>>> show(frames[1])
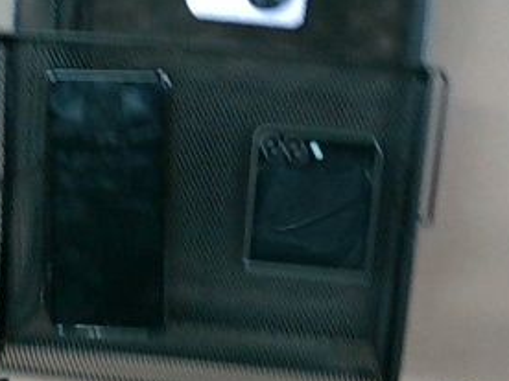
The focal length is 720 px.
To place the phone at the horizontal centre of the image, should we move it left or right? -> Right
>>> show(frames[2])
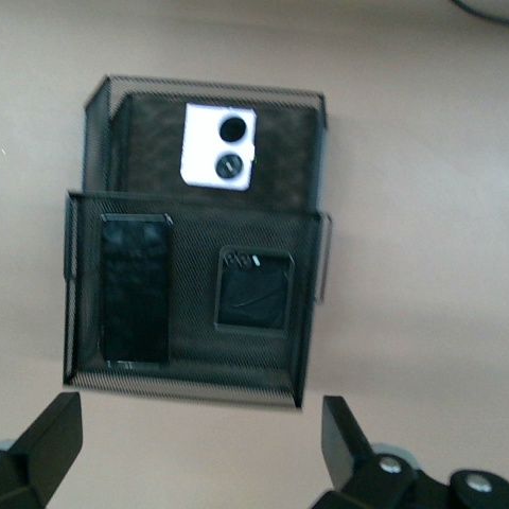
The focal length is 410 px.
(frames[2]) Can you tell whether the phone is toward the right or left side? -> Left
